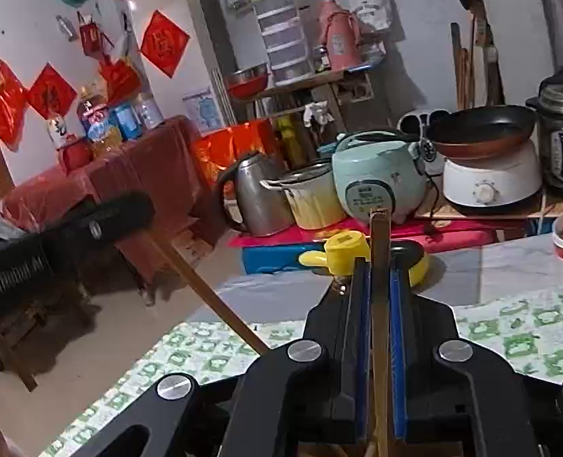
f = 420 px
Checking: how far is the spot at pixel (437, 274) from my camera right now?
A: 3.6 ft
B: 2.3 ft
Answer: B: 2.3 ft
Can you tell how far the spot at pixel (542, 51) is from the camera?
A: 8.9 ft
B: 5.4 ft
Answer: B: 5.4 ft
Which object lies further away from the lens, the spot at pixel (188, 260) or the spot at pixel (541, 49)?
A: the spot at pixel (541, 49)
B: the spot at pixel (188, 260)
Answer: B: the spot at pixel (188, 260)
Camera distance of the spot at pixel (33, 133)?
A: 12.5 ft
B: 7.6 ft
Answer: B: 7.6 ft
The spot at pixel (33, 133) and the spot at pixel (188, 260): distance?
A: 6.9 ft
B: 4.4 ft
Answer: B: 4.4 ft
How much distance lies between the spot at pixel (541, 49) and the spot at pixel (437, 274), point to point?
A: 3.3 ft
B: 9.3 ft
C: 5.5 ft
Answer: C: 5.5 ft
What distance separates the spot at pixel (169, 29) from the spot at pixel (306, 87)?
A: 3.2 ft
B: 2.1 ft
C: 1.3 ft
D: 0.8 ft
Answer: A: 3.2 ft
